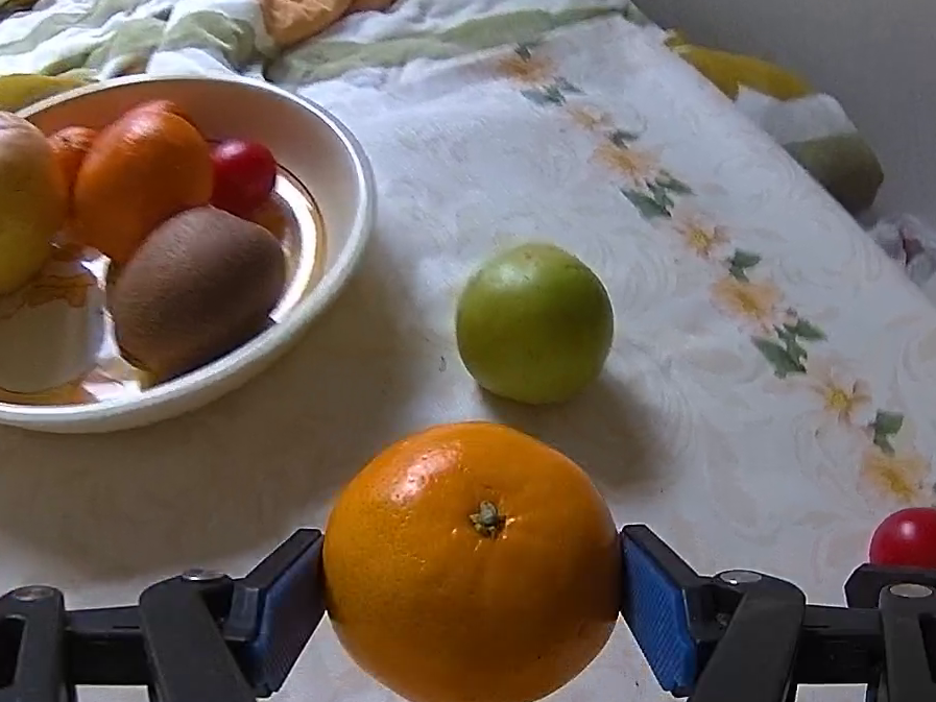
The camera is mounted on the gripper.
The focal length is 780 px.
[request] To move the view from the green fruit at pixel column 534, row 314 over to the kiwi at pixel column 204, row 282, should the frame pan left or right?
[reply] left
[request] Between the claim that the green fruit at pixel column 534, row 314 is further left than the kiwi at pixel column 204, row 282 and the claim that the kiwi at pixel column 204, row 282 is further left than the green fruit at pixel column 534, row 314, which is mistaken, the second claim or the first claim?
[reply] the first claim
